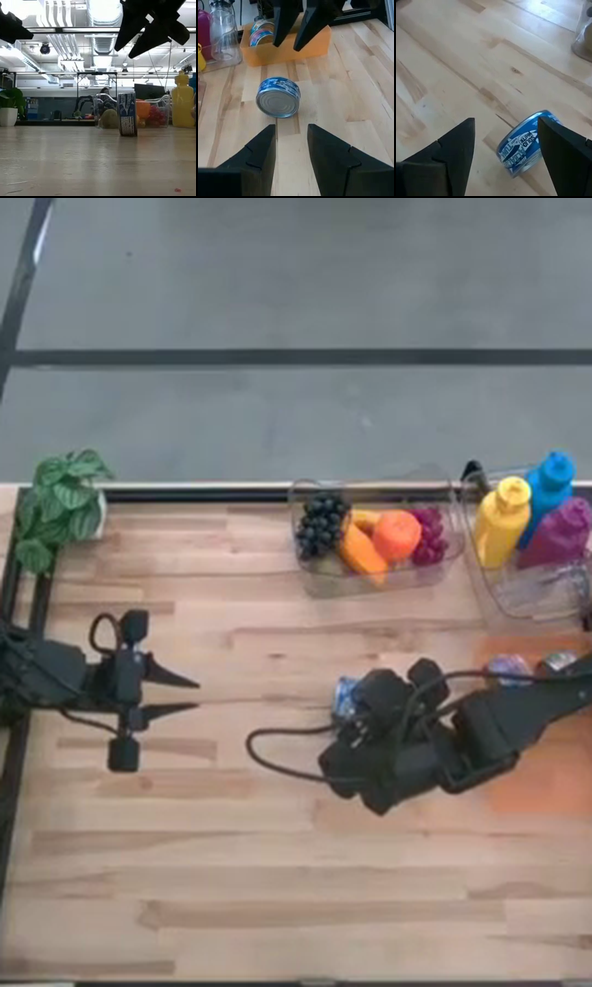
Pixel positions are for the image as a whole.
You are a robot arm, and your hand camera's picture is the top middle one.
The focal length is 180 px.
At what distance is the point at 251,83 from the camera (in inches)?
18.09

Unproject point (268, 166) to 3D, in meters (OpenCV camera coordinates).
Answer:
(-0.011, 0.028, 0.070)

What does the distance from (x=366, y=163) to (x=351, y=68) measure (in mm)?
422

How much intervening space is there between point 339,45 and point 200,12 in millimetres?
431

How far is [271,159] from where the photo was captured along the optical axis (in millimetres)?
76

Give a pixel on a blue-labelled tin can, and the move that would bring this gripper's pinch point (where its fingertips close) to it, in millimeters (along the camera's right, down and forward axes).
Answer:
(278,97), offset (-30, -21, 210)

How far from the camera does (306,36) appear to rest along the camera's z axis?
24.3 cm

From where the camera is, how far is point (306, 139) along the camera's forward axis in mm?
323

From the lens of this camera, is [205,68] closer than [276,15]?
No

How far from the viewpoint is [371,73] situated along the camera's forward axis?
43.5cm

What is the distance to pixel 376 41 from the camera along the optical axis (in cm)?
53.6

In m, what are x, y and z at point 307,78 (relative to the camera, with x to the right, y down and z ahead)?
(0.026, -0.048, 0.449)

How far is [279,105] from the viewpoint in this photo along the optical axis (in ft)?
1.102

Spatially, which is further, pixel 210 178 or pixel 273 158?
pixel 273 158

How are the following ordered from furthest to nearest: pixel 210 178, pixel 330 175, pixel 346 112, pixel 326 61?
1. pixel 326 61
2. pixel 346 112
3. pixel 330 175
4. pixel 210 178

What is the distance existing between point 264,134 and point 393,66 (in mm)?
446

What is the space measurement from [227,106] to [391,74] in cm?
38.7

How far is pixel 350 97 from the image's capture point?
15.23 inches
